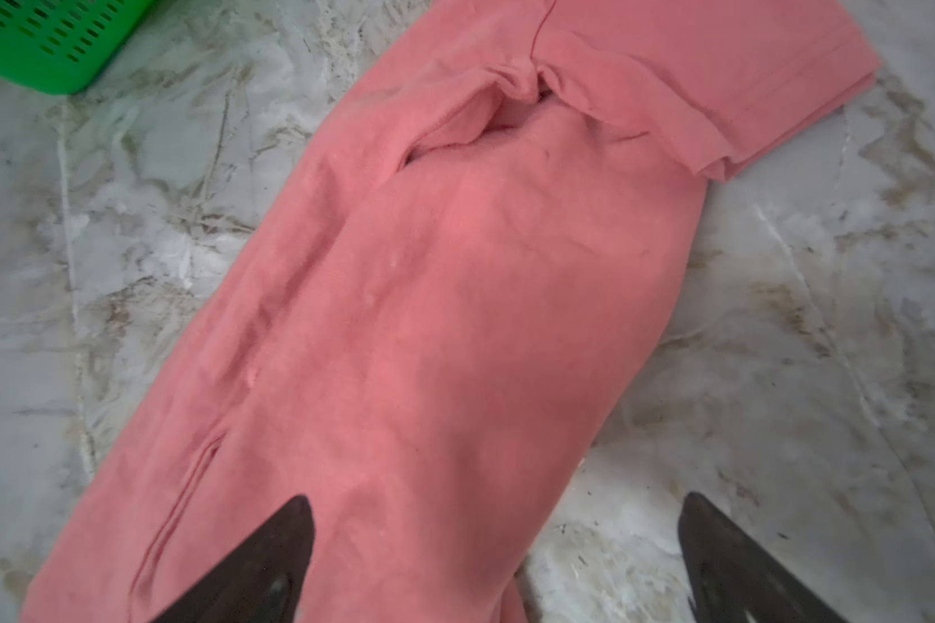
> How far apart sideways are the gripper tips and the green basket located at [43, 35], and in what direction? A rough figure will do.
12 inches to the left
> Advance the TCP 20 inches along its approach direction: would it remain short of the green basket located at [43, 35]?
no
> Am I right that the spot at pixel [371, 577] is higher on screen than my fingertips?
no
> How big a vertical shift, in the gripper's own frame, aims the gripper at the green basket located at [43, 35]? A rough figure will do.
5 inches up
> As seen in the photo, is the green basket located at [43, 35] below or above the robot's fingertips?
above
